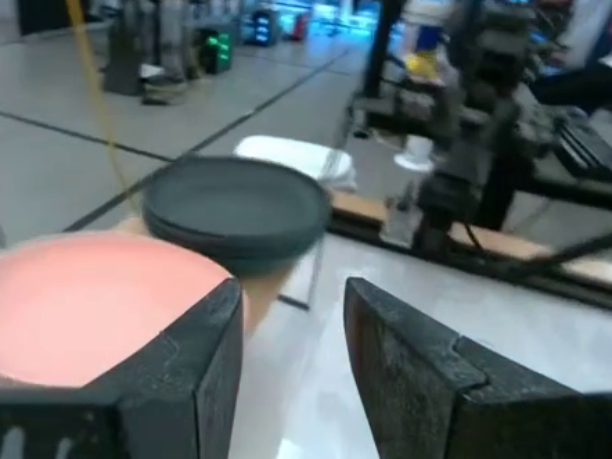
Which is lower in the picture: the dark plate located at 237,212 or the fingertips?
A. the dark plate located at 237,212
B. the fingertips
B
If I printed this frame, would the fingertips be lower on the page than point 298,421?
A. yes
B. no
B
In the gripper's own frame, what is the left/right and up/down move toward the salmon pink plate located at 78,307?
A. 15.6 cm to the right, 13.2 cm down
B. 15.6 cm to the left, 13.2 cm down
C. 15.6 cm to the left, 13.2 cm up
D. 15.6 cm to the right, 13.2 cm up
B
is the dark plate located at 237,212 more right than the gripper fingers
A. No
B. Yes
A
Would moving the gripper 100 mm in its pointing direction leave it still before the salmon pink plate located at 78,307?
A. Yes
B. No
A
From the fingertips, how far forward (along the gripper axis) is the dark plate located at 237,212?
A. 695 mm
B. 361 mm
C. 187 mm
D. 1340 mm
B
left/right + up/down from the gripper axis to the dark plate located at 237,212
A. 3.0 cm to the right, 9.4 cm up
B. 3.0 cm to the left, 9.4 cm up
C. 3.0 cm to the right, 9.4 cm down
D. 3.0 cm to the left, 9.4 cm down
D
